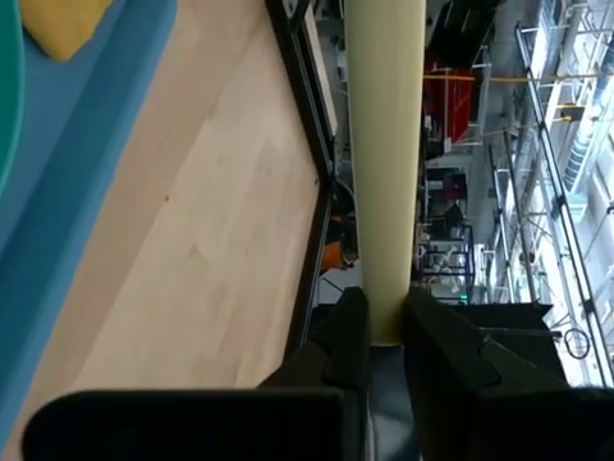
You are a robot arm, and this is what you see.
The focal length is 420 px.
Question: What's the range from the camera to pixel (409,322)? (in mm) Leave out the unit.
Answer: 85

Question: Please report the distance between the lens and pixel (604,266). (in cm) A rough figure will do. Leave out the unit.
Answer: 357

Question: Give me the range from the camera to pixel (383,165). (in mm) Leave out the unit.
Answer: 96

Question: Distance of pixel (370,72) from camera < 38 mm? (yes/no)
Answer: No.

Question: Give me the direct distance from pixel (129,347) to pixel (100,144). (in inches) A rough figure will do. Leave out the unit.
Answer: 5

